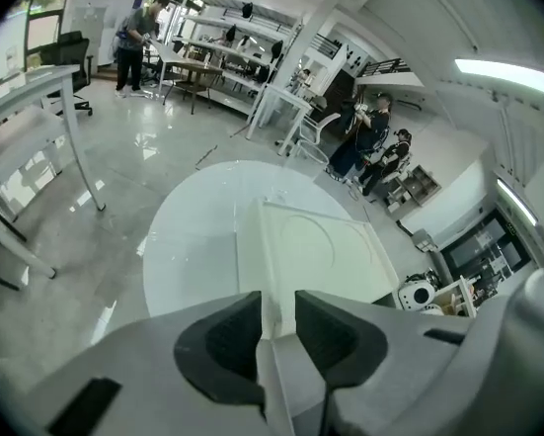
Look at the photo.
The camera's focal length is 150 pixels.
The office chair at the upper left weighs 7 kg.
Work out how far the surface at <400, 114> is from the box seen at <307, 248>.
=> 595 centimetres.
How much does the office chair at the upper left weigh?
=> The office chair weighs 7 kg.
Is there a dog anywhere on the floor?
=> No, no dog is visible.
Check: the surface at <412, 248> nearer than 600 centimetres to camera? Answer yes or no.
=> Yes.
Camera distance of the box seen at <307, 248>?
=> 19 centimetres.
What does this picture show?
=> A two-fingered gripper is at the raised edge of a pale tray-like object on a round table, in a bright workshop-like room with people, desks and shelves in the background.
In this image, is the surface at <417, 224> over 140 centimetres away from the camera? Answer yes or no.
=> Yes.
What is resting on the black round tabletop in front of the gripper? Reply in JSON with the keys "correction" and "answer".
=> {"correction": "The round tabletop is white, not black.", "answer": "A shallow, pale tray-like object is resting on it."}
